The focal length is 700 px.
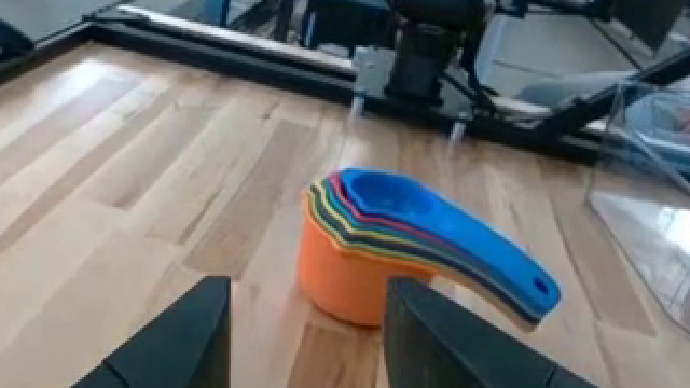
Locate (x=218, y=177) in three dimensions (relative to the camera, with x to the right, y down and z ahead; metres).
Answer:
(-0.100, -0.013, 0.540)

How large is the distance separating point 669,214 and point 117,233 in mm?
504

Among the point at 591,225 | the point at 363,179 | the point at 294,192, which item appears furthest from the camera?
the point at 591,225

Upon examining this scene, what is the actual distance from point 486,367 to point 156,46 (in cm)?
75.3

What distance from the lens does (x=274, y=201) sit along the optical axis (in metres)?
0.528

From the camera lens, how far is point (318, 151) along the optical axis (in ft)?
2.067

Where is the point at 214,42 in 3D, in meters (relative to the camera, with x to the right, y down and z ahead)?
(-0.157, -0.181, 0.816)

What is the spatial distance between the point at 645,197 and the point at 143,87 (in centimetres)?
49.8

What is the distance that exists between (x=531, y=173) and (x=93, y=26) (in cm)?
49.7

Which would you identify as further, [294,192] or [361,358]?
[294,192]

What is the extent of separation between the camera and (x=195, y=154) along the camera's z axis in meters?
0.566

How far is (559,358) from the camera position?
43.2cm

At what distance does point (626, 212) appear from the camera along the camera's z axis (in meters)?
0.664

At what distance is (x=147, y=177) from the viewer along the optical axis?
512mm

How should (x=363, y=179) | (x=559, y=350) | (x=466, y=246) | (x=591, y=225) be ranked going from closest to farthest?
(x=466, y=246) → (x=363, y=179) → (x=559, y=350) → (x=591, y=225)

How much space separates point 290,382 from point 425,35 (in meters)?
0.476

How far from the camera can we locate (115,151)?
0.536 meters

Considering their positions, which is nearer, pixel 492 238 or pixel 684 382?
pixel 492 238

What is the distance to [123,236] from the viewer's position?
0.435 m

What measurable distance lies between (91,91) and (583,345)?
465 mm

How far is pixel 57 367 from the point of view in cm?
32.0

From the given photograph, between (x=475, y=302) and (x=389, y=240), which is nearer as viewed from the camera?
(x=389, y=240)

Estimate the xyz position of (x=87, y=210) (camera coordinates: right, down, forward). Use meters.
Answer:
(-0.173, 0.011, 0.451)
